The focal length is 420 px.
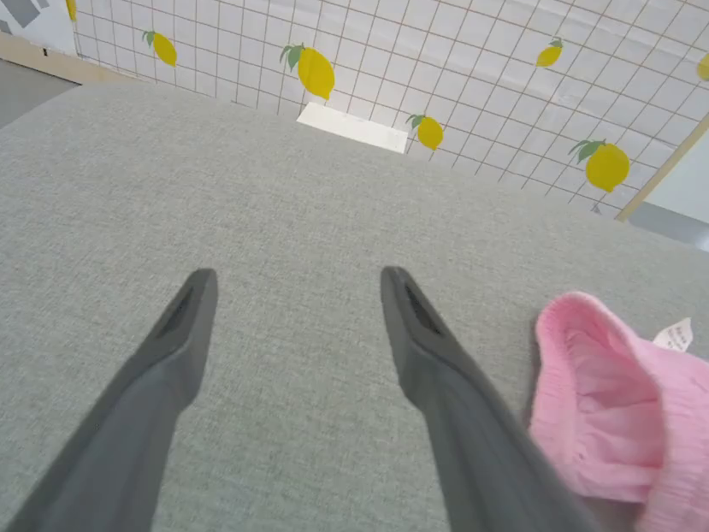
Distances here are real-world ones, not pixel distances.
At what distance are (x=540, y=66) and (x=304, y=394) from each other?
0.756 metres

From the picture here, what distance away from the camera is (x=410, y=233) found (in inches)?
11.55

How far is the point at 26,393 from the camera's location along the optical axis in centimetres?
15.9

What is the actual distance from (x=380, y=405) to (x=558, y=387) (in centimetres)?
9.0

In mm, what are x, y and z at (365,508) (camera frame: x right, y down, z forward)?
(4, 96, 171)

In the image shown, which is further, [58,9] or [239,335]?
[58,9]

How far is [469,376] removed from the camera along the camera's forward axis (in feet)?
0.260

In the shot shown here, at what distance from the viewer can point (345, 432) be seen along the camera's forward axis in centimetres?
18.8

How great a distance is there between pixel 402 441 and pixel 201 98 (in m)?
0.337

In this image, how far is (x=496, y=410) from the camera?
0.073 meters

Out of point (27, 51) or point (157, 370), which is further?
point (27, 51)

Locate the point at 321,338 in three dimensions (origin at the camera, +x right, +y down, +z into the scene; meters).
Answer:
(-0.018, 0.037, 0.217)

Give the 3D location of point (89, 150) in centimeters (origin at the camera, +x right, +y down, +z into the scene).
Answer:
(-19.3, -8.5, 27.6)

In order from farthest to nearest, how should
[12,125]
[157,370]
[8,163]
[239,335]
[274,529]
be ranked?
[12,125] > [8,163] > [239,335] > [274,529] > [157,370]

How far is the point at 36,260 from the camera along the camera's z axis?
0.203m

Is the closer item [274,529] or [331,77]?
[274,529]

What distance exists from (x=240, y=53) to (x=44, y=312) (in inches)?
29.91

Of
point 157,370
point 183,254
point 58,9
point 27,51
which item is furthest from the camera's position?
point 27,51

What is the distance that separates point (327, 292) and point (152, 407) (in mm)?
171

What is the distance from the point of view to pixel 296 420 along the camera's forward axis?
18.5 cm

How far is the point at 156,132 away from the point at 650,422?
13.69 inches

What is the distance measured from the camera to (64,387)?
0.165 meters

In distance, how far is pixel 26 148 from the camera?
10.51 inches
